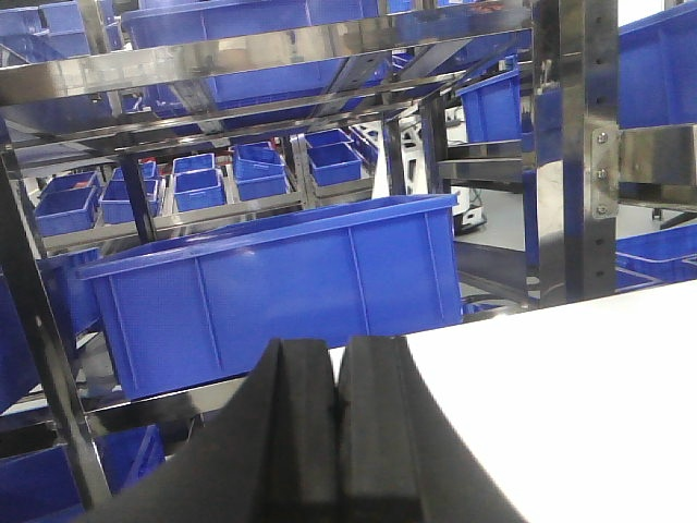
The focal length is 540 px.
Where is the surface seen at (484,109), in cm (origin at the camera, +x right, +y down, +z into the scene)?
(36.0, -31.0, 129.2)

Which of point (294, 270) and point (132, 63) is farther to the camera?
point (294, 270)

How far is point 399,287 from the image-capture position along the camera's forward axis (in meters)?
0.673

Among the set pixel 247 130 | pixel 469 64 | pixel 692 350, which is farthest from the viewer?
pixel 247 130

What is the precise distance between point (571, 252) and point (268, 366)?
2.342ft

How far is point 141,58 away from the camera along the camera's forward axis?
0.561m

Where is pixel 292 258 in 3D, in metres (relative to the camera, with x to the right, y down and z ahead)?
(-0.050, 0.024, 0.647)

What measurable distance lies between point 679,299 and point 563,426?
0.863 feet

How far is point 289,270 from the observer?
64.8 centimetres

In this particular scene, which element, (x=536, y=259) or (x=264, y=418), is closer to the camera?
(x=264, y=418)

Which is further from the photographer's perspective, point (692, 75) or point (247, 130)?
point (247, 130)

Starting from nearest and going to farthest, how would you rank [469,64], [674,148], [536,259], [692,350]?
[692,350] → [674,148] → [536,259] → [469,64]

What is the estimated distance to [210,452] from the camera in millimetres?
76

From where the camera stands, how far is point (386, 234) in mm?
663

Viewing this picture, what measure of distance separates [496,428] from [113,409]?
1.488 ft

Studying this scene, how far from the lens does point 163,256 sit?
0.619 m

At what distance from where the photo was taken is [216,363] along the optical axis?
645 millimetres

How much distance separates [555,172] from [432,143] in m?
0.618

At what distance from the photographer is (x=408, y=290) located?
67.6 cm

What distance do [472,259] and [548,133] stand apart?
396mm

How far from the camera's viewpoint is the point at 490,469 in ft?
1.273

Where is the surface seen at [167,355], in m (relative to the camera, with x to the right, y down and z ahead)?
(-0.196, 0.138, 0.636)

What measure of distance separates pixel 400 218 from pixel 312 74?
426mm
